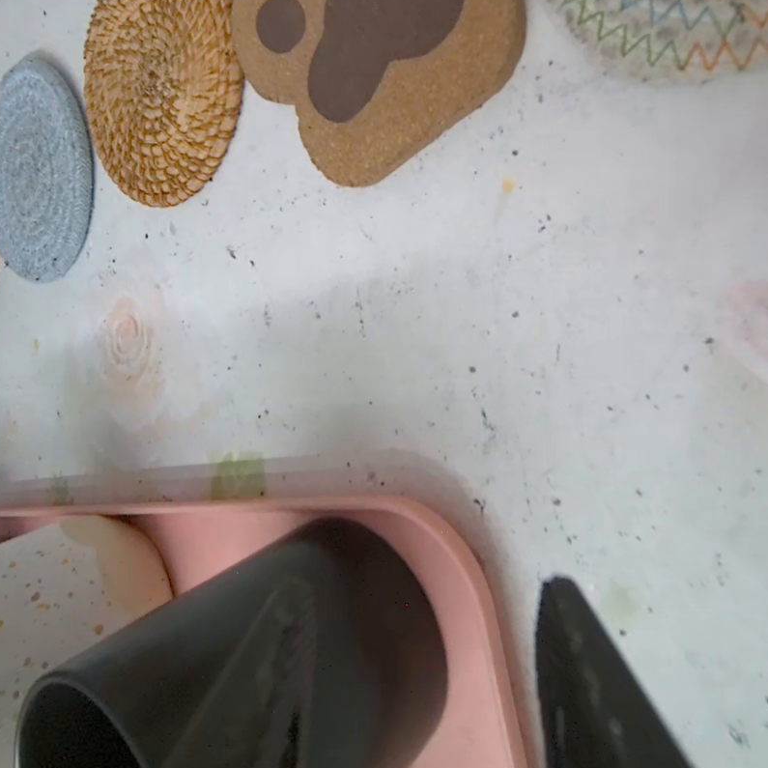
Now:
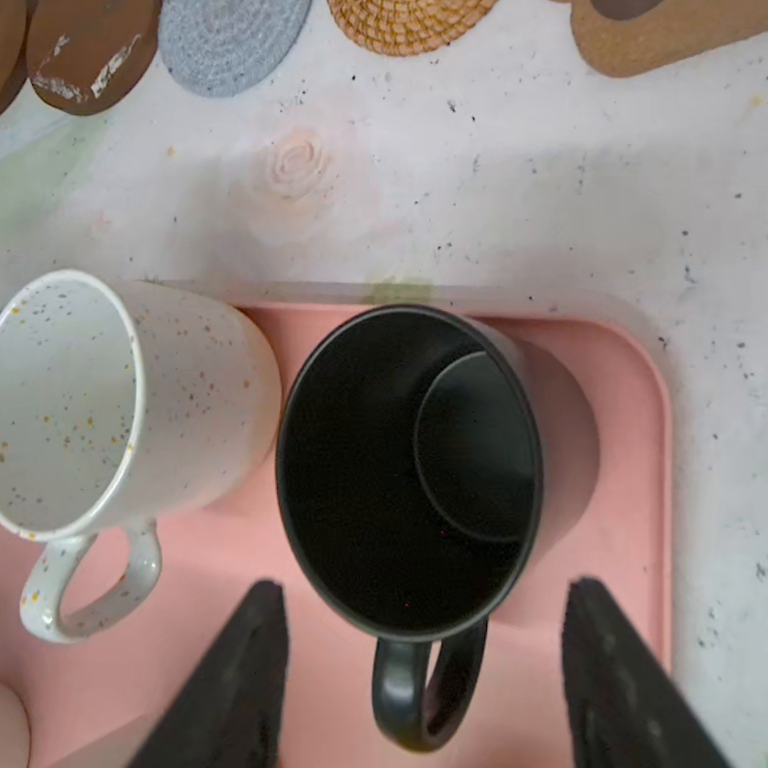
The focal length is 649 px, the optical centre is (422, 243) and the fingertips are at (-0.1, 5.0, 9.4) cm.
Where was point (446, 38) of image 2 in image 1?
[203, 176]
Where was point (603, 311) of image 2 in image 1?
[415, 475]
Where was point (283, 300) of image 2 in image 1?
[140, 504]
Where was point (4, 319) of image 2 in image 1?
out of view
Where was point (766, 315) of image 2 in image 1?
[575, 462]
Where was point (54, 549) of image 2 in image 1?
out of view
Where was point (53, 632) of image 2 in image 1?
out of view
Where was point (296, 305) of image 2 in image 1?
[151, 509]
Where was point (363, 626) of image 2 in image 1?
out of view
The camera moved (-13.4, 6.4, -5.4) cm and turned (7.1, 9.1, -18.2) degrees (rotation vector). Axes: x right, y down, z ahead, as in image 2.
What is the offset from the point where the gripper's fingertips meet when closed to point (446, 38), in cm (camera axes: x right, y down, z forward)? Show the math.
Match in image 1: (203, 176)
Lens distortion: small
With the camera's turn undone = (203, 176) rotated by (-7.1, -9.1, 18.2) degrees = (108, 168)
Parallax in x = 108 - 446 = -338 px
Pixels from centre = 108 - 422 = -314 px
Depth = (focal length * move right - pixels from centre * move ahead) / parallax = (649 * (-13.4) - (-314) * (-5.4)) / (-338) = (-8696.6 - 1695.6) / (-338) = -10392.2 / (-338) = 30.7 cm
Right of the camera ≈ 1.2 cm
Down from the camera ≈ -9.1 cm
Offset = (right, down, depth) - fingertips = (1.2, -9.1, 30.7) - (-0.1, 5.0, 9.4) = (1.3, -14.1, 21.3) cm
Is that point where the fingertips would close? no
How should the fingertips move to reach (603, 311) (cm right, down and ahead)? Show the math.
Match in image 1: (415, 475)
Lens distortion: small
With the camera's turn undone = (415, 475) rotated by (-7.1, -9.1, 18.2) degrees = (217, 544)
Parallax in x = 217 - 603 = -386 px
Pixels from centre = 217 - 422 = -205 px
Depth = (focal length * move right - pixels from centre * move ahead) / parallax = (649 * (-13.4) - (-205) * (-5.4)) / (-386) = (-8696.6 - 1107) / (-386) = -9803.6 / (-386) = 25.4 cm
Right of the camera ≈ 7.1 cm
Down from the camera ≈ 2.5 cm
Offset = (right, down, depth) - fingertips = (7.1, 2.5, 25.4) - (-0.1, 5.0, 9.4) = (7.2, -2.5, 16.0) cm
Is that point where the fingertips would close? no
